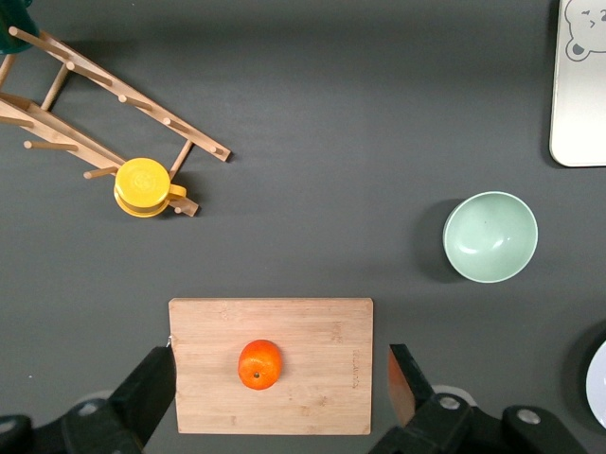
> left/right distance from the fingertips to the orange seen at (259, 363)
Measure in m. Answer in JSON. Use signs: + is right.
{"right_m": -0.060}
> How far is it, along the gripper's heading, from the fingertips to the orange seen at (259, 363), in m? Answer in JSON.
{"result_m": 0.374}
